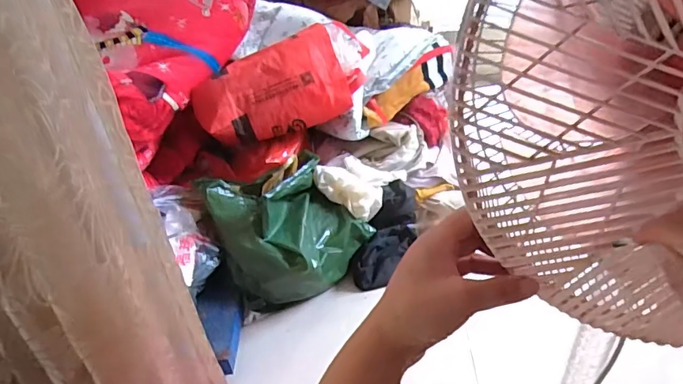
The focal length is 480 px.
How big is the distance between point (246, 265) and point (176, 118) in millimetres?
446

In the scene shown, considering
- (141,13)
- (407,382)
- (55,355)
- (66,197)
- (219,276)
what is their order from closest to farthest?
1. (66,197)
2. (55,355)
3. (407,382)
4. (219,276)
5. (141,13)

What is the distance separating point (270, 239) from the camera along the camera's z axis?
107.6cm

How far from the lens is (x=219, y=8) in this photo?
130.6 cm

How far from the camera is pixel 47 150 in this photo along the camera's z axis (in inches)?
16.20

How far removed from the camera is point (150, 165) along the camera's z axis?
123.6cm

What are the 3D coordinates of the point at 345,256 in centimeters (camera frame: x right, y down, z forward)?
(0.9, 15.9, 118.6)

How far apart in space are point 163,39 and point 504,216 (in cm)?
109.6

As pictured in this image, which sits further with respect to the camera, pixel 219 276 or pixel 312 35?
pixel 312 35

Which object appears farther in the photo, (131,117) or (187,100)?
(187,100)

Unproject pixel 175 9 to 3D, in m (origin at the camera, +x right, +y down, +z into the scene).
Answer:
(-0.431, -0.474, 1.247)

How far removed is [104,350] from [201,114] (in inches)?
30.92

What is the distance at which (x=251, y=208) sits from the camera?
1185mm

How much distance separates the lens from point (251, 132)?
1.247m

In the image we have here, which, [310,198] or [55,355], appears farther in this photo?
[310,198]

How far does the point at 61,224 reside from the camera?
432 mm

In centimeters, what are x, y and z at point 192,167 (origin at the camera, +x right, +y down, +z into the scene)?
(-41.6, -6.7, 134.2)

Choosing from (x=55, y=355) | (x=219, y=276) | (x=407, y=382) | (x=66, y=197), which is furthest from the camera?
(x=219, y=276)

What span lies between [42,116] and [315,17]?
4.472 feet

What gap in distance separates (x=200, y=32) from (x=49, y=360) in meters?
0.962

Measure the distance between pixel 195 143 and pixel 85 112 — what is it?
2.741 ft

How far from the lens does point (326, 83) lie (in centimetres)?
122.8

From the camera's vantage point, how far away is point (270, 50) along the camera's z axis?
1260 millimetres
